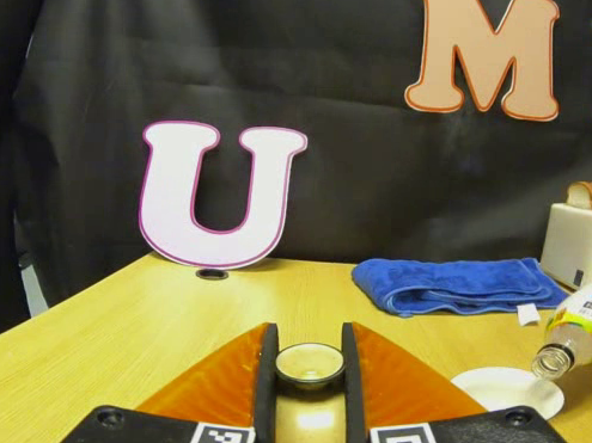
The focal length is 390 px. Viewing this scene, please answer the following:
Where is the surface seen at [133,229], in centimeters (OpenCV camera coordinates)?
(-32.8, 2.9, 73.1)

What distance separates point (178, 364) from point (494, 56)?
0.776 metres

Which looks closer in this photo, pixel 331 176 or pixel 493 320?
pixel 493 320

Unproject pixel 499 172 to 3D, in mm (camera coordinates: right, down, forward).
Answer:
(422, -102, 712)

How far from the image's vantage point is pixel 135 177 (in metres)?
0.720

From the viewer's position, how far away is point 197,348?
38.9 centimetres

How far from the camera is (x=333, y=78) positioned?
67.6 cm

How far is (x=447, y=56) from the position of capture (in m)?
0.614

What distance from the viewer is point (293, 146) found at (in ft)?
2.375

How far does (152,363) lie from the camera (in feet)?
1.111

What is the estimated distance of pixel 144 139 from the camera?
714 millimetres

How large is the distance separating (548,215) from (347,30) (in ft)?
2.087

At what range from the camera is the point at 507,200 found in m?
0.742

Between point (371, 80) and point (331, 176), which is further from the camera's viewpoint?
point (331, 176)

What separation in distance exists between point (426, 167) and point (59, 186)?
73.2 centimetres

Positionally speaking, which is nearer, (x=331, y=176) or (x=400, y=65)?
(x=400, y=65)

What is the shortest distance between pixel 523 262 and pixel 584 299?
539mm

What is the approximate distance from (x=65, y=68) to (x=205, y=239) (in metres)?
0.477

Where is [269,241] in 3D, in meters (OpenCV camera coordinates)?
(-0.048, 0.043, 0.693)

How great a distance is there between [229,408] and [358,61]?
0.710 metres

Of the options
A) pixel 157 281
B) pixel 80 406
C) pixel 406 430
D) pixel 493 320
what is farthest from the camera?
pixel 157 281

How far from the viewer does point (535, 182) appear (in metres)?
0.726

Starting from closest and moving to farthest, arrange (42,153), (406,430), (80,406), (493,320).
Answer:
(406,430), (80,406), (493,320), (42,153)
